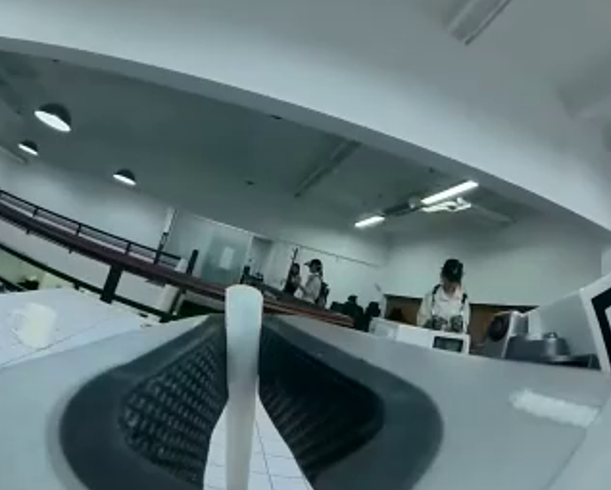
Input: how far away is the spot at pixel column 73, row 47 from the camera in this shot
Output: About 0.99 metres
Input: Where along the depth axis is the spot at pixel column 331, row 106, counting from the camera?
Output: About 1.41 metres
Input: In three-dimensional space, how far apart are the spot at pixel column 250, row 2 and the spot at pixel column 331, row 106?
Output: About 0.83 metres
Input: distance camera the spot at pixel column 250, row 2
Output: About 1.31 metres
Input: What's the camera depth reading for the spot at pixel column 6, row 14?
Output: About 0.83 metres
Input: What's the range from the camera to the spot at pixel column 73, row 8?
Output: About 0.99 metres
